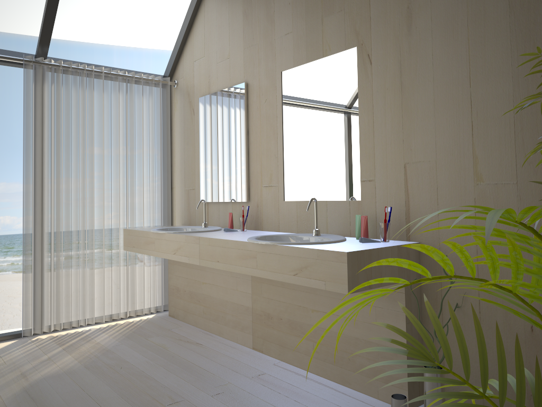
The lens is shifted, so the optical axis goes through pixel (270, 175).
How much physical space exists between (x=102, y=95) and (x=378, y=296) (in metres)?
3.59

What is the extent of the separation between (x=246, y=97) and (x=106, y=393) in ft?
6.83

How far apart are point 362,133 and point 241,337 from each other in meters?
1.64

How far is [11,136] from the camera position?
41.0 ft

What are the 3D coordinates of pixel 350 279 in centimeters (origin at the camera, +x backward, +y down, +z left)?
(-197, 44, -33)

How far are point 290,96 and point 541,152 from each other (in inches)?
69.1

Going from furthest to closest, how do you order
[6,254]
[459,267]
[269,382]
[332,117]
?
[6,254]
[332,117]
[269,382]
[459,267]

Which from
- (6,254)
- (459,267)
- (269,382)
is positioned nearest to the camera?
(459,267)

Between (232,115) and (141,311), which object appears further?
(141,311)

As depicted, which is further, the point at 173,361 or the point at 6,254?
the point at 6,254

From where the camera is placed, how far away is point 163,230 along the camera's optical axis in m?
3.60

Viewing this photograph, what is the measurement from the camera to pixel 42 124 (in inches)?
139

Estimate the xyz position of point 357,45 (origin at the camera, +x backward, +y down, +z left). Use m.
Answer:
(-2.63, -0.73, -0.49)

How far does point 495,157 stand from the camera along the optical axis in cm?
202

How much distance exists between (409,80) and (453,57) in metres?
0.25

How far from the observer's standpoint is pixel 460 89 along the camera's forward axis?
2.15 metres

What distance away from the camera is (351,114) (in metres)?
2.66

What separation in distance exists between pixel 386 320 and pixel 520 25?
1.45 metres

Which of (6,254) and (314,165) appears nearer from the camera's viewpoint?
(314,165)

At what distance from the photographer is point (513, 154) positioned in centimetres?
196

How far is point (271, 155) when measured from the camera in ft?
10.5

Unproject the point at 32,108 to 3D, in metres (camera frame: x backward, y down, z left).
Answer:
(-3.49, -0.49, 1.78)

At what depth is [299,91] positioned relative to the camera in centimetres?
300
